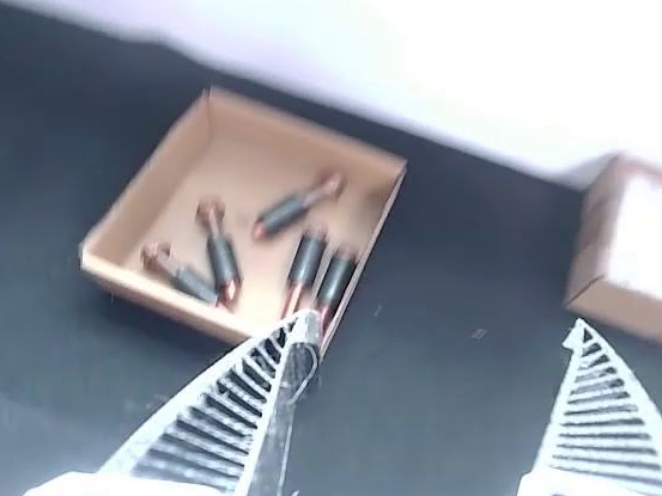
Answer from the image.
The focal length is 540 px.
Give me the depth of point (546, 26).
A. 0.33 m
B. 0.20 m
A
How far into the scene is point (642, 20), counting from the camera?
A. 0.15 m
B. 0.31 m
B
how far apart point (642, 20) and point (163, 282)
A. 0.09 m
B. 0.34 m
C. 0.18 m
B
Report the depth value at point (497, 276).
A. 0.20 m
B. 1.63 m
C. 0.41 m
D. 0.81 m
C
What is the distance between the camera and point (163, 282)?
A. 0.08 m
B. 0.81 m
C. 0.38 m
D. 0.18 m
C
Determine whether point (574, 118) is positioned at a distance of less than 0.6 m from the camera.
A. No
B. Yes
B
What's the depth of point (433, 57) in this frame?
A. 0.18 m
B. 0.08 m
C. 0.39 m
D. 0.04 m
C
